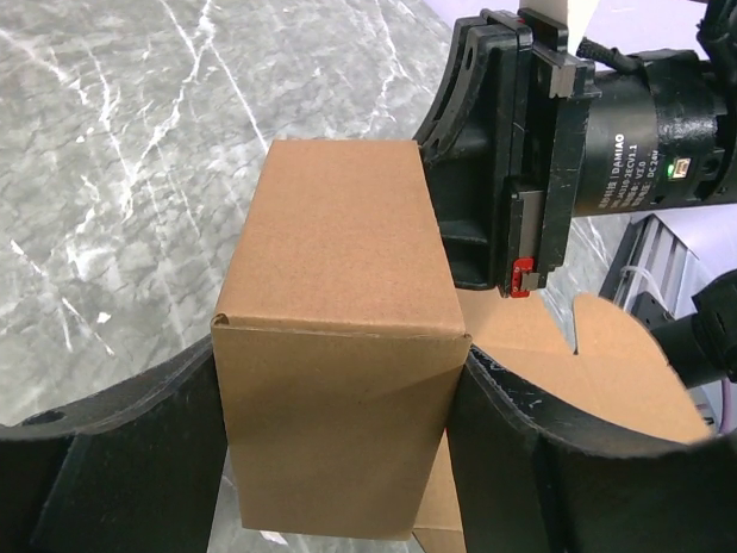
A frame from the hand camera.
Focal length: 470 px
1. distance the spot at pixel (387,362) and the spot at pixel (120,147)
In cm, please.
27.4
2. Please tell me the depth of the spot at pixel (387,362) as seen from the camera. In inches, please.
4.1
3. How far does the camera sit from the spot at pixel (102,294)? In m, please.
0.248
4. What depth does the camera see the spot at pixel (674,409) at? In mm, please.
211
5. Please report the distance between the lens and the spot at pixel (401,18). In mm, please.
582
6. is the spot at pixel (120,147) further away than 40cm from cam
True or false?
False.
